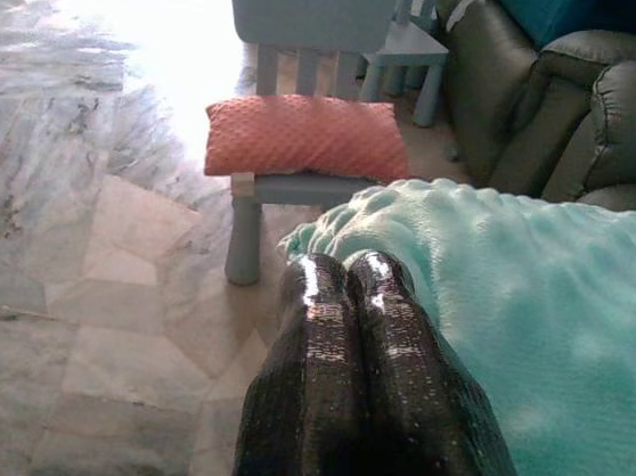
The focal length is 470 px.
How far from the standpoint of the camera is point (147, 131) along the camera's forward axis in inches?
63.85

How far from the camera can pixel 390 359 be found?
2.50 inches

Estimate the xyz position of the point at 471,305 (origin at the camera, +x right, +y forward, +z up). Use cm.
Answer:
(3.6, 10.8, -1.6)

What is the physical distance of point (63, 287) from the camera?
110.8 centimetres

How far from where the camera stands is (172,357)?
1.01 metres

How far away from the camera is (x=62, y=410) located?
90.3 cm

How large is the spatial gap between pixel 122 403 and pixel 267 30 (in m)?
0.86

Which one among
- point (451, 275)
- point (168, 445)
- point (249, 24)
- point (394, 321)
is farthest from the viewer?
point (249, 24)

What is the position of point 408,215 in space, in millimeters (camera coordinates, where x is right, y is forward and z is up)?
(26, 136, 7)

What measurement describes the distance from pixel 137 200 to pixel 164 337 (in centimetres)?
49.6

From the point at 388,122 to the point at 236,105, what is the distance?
1.144 feet

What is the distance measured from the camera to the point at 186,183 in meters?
1.44

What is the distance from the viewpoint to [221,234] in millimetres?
1299

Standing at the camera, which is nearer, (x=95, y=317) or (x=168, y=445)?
(x=168, y=445)

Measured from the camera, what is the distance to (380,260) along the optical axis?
0.09 m

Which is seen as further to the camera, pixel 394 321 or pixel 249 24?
pixel 249 24

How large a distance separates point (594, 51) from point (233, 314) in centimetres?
97.9

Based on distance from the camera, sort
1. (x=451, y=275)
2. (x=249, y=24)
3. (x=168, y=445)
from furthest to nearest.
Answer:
(x=249, y=24), (x=168, y=445), (x=451, y=275)

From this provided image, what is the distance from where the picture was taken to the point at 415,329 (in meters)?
0.07

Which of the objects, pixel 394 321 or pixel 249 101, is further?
pixel 249 101

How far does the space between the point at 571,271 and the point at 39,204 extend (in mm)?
1459

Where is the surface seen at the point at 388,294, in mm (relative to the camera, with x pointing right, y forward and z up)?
(12, 77, -9)

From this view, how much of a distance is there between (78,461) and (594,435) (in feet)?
3.21
